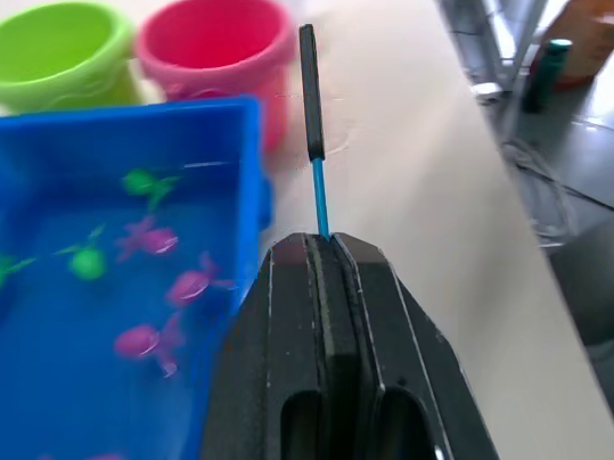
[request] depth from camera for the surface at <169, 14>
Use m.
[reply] About 0.347 m.
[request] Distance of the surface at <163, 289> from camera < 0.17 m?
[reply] No.
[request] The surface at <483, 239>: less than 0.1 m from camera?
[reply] No.
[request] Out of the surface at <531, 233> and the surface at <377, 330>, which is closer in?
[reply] The surface at <377, 330>.
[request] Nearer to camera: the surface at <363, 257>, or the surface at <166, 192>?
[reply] The surface at <363, 257>.
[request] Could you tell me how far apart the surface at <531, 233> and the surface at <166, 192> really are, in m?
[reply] About 0.260 m.
